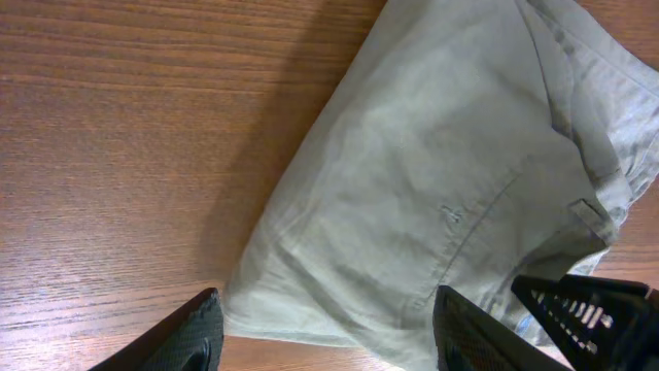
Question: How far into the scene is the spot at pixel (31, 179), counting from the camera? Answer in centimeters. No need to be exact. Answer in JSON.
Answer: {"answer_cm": 20}

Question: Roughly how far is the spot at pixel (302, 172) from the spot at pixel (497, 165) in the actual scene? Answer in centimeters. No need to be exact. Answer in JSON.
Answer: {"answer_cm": 15}

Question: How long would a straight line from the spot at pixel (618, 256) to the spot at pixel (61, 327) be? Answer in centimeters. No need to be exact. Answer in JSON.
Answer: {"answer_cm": 49}

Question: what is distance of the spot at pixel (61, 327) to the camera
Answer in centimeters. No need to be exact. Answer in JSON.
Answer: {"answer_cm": 24}

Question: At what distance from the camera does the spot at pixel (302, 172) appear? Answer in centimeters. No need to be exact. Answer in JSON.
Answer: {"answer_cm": 23}

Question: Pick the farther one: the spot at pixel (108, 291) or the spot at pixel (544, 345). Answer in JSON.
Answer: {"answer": "spot at pixel (544, 345)"}

